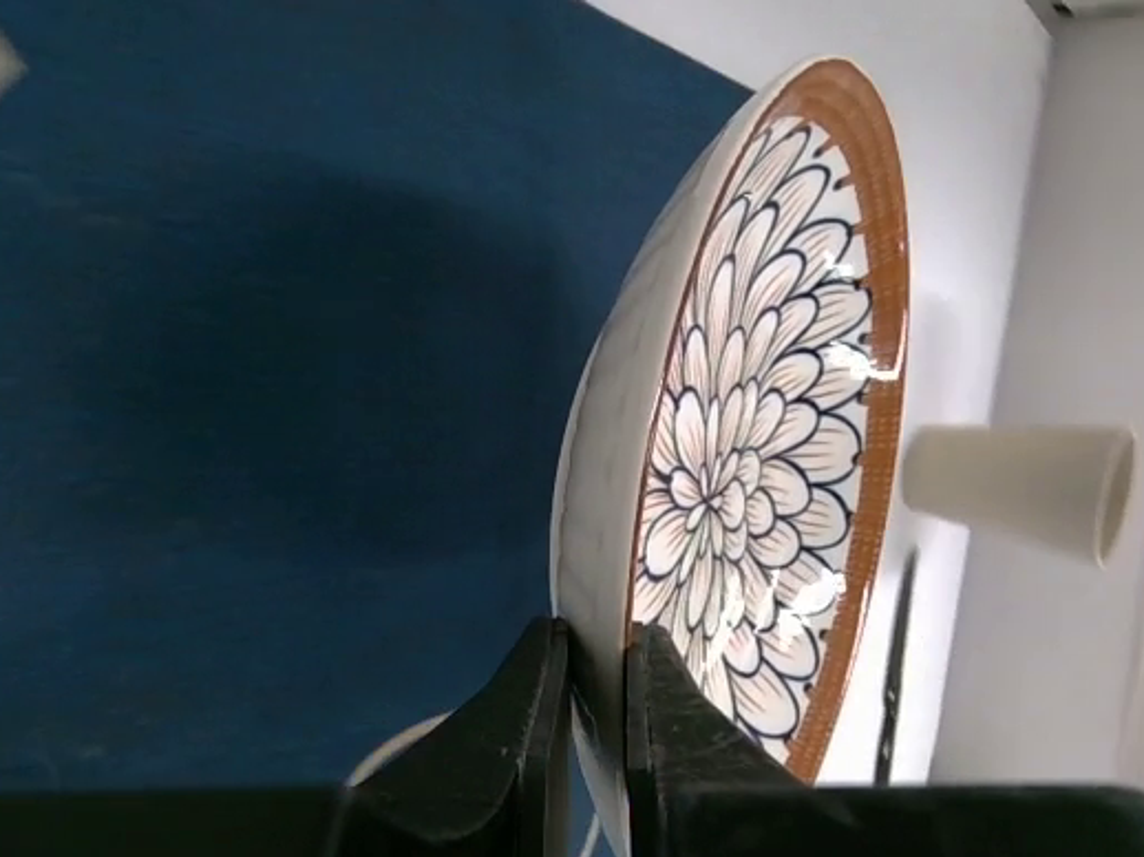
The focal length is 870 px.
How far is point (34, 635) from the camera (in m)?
0.201
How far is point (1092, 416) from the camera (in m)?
0.719
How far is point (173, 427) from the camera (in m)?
0.216
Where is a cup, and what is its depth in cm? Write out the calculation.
Position in the image: (1047, 487)
Opposite edges: (1018, 427), (1018, 535)
Apparent span = 535 − 427 = 108 px
Real span ≈ 6.7 cm
Depth = focal length × real span ÷ apparent span = 870 × 6.7 ÷ 108 = 54.0 cm
